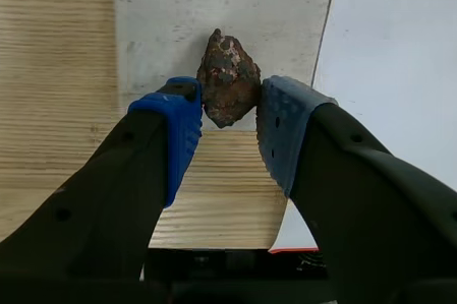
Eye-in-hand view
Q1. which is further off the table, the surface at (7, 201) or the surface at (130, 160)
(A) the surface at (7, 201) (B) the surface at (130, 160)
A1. (B)

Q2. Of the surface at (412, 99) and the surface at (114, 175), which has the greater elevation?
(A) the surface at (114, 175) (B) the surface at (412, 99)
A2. (A)

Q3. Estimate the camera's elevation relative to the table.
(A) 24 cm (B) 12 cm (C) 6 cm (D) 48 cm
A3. (B)

